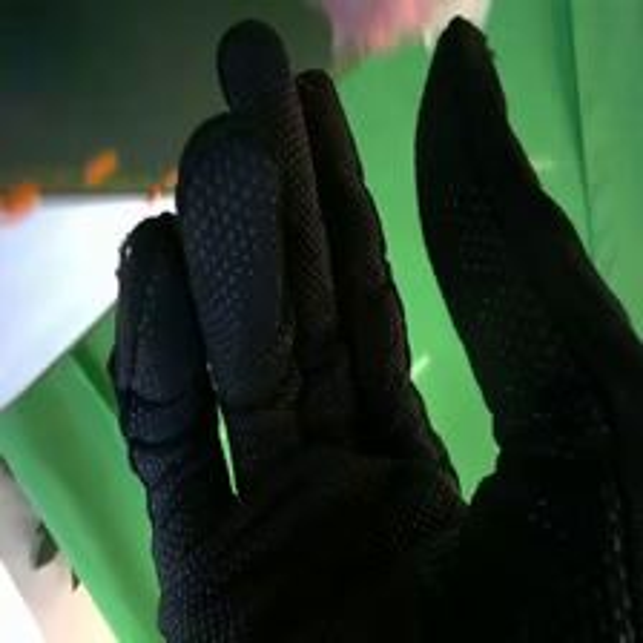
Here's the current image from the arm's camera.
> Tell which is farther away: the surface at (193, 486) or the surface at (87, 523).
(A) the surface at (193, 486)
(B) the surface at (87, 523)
B
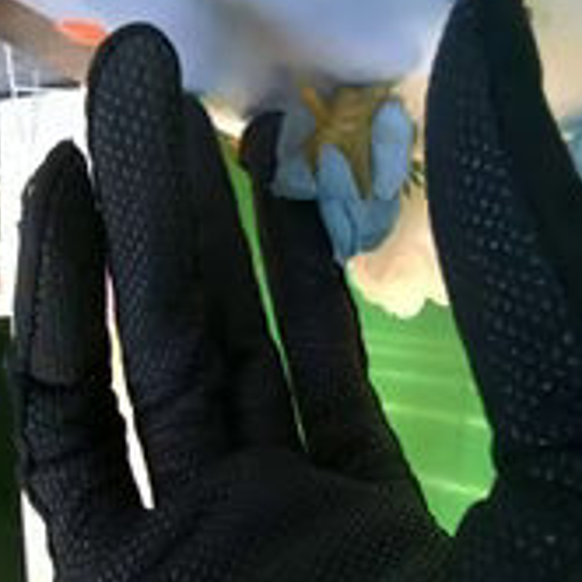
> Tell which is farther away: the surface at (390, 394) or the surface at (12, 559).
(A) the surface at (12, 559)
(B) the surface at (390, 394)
B
